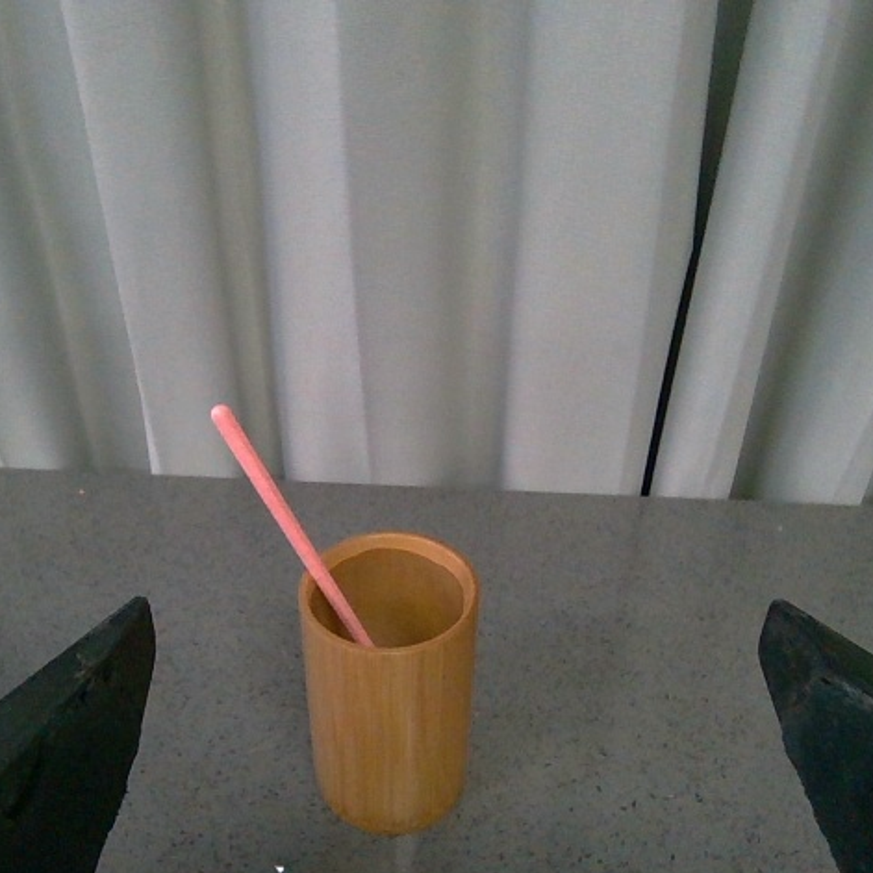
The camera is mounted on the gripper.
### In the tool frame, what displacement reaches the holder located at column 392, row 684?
0.5 cm to the left, 16.4 cm down, 13.9 cm forward.

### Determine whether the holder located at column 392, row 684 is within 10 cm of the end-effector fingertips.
No.

